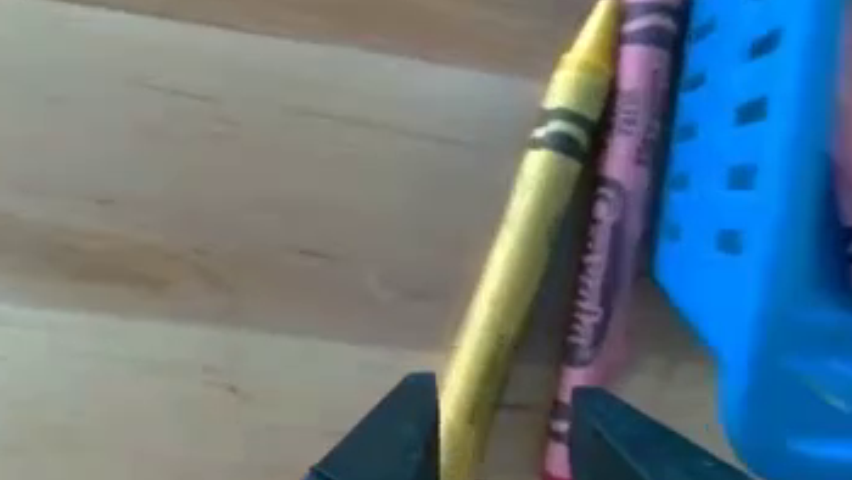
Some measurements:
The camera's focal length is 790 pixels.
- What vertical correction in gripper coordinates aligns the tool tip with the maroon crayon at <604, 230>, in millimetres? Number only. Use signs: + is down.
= -20
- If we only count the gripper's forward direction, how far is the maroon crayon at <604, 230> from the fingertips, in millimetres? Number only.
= 19
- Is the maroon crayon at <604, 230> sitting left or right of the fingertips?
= right
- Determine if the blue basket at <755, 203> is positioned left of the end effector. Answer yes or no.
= No
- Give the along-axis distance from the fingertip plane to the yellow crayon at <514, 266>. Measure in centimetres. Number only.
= 1.7
